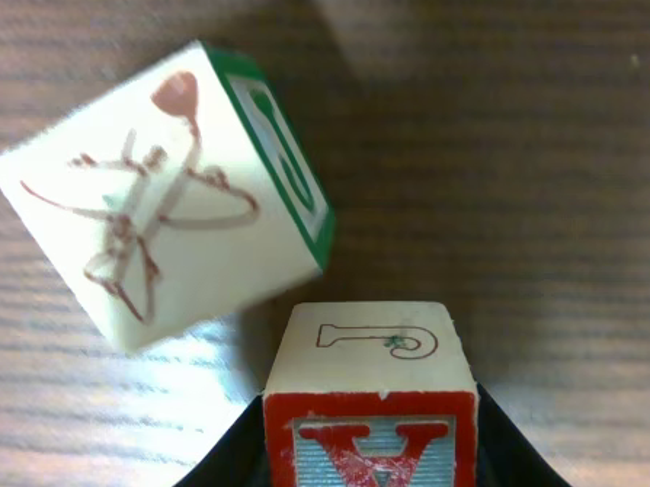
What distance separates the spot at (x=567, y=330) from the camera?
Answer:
About 8.9 centimeters.
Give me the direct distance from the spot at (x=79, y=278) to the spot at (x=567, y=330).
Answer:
About 8.5 centimeters.
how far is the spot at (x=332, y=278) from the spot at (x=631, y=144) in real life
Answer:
About 5.9 centimeters.
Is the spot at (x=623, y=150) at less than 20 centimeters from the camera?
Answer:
Yes.
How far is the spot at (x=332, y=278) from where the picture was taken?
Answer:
About 9.1 centimeters.
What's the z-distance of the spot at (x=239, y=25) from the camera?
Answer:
About 8.0 centimeters.
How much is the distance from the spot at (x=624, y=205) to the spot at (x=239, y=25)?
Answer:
About 7.5 centimeters.
